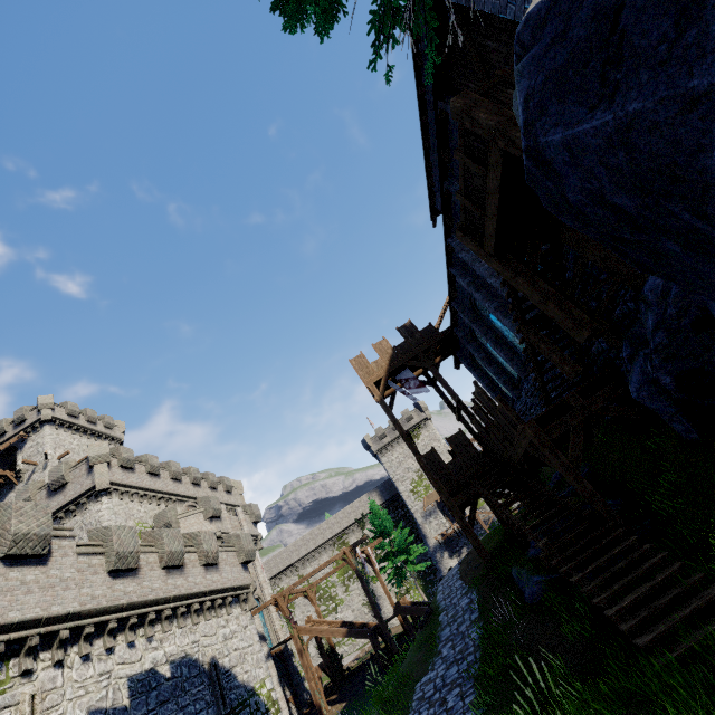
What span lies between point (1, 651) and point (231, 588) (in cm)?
1208

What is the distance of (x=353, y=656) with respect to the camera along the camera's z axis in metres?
41.2

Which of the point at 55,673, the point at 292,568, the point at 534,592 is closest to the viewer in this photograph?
the point at 534,592

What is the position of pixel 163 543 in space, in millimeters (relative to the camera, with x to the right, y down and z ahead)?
(-9581, 9195, 17672)

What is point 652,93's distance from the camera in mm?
1905

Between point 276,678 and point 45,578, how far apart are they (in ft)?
70.3

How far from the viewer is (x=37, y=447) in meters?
38.5

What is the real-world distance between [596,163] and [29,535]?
17869mm

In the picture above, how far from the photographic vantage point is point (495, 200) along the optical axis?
22.7 ft

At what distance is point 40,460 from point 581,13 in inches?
2010

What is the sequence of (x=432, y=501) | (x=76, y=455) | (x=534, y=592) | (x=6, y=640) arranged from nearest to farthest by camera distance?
(x=534, y=592)
(x=6, y=640)
(x=76, y=455)
(x=432, y=501)

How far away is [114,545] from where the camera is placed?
1505cm

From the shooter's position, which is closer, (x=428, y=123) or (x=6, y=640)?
(x=6, y=640)

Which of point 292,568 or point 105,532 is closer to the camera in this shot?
point 105,532

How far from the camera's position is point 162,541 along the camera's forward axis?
17750 mm

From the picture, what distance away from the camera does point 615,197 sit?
2.54 meters

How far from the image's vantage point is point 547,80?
244 cm

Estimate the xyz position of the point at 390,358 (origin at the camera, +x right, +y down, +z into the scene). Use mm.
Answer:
(2198, 37, 23844)

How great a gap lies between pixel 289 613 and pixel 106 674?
16.4m

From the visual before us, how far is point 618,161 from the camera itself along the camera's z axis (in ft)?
7.60

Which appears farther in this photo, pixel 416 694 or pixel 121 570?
pixel 121 570

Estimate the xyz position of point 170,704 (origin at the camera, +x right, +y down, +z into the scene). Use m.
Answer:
(-7.50, 13.90, 14.33)

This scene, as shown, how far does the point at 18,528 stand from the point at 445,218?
769 inches
